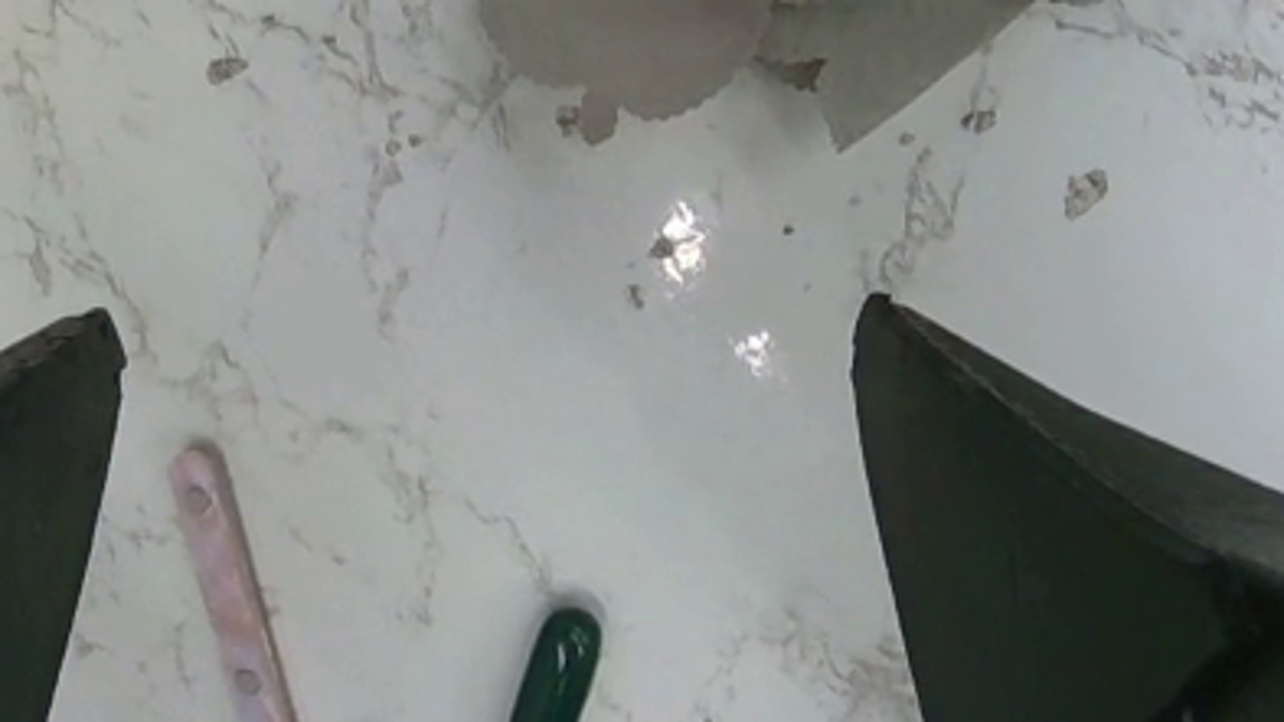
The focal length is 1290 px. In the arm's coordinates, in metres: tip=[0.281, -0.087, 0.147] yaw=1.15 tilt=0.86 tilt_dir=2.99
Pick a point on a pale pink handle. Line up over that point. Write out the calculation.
Pale pink handle: at (204, 494)
Going straight down, the gripper lands at: (673, 232)
Gap right in the picture ≈ -0.113 m
Gap up in the picture ≈ -0.066 m
Picture right, in the arm's axes = (cos(yaw), sin(yaw)) = (cos(1.15), sin(1.15)) = (0.408, 0.913)
Picture up, in the arm's axes = (-sin(yaw), cos(yaw)) = (-0.913, 0.408)
Move = gap right · picture right + gap up · picture up = -0.113 · (0.408, 0.913) + (-0.066) · (-0.913, 0.408) = (0.014, -0.130) m
Goal = tip + move = (0.281, -0.087) + (0.014, -0.130) = (0.295, -0.217) m
Distance to move = √(0.014² + (-0.130)²) = 0.131 m
Lined up already (within 0.02 m)? 0.131 ≥ 0.02, so no
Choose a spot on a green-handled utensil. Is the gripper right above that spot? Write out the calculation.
Green-handled utensil: at (566, 648)
Going straight down, the gripper lands at: (673, 232)
Gap right in the picture ≈ -0.022 m
Gap up in the picture ≈ -0.092 m
Picture right, in the arm's axes = (cos(yaw), sin(yaw)) = (cos(1.15), sin(1.15)) = (0.408, 0.913)
Picture up, in the arm's axes = (-sin(yaw), cos(yaw)) = (-0.913, 0.408)
Move = gap right · picture right + gap up · picture up = -0.022 · (0.408, 0.913) + (-0.092) · (-0.913, 0.408) = (0.075, -0.058) m
Goal = tip + move = (0.281, -0.087) + (0.075, -0.058) = (0.356, -0.145) m
Distance to move = √(0.075² + (-0.058)²) = 0.095 m
Lined up (within 0.02 m)? 0.095 ≥ 0.02, so no
